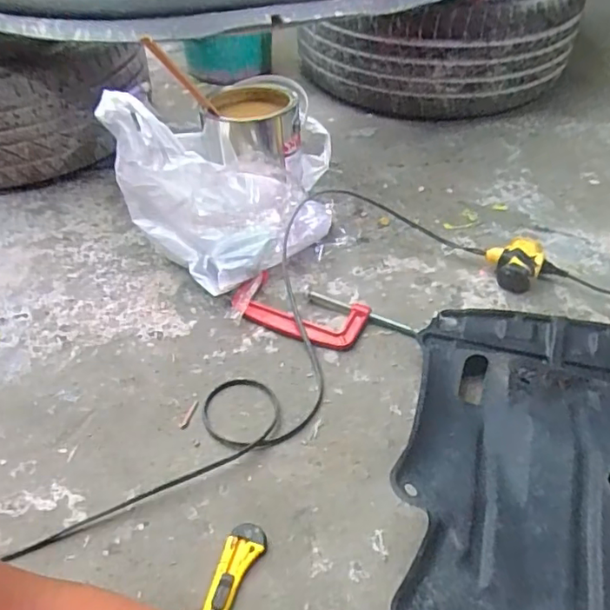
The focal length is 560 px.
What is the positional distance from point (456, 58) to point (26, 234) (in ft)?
3.029

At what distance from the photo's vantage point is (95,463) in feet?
2.229

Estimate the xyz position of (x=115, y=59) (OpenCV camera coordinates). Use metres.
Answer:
(-0.370, -0.478, 1.090)

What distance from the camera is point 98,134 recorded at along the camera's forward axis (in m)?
1.083

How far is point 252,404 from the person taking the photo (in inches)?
28.75

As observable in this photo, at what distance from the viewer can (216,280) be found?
0.853 m

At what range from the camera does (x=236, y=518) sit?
624 mm

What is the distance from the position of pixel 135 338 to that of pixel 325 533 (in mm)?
396

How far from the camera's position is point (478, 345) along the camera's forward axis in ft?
2.495

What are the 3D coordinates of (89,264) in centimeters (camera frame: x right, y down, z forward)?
(-36.5, -6.8, 94.5)

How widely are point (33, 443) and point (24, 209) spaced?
1.748ft

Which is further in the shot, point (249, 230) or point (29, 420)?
point (249, 230)

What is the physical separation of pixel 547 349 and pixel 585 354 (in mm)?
49

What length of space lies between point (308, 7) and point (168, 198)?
1.434ft

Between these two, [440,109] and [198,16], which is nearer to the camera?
[198,16]

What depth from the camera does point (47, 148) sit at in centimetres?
105.2

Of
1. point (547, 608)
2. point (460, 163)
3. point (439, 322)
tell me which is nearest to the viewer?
point (547, 608)

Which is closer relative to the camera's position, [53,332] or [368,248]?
[53,332]

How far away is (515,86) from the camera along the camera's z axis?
1241mm

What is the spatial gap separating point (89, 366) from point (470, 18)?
986 mm

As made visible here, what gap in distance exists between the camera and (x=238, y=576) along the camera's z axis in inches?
22.67

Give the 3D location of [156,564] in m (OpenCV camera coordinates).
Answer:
(-0.157, 0.275, 0.594)

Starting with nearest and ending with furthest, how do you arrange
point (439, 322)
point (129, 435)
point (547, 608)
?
point (547, 608) → point (129, 435) → point (439, 322)
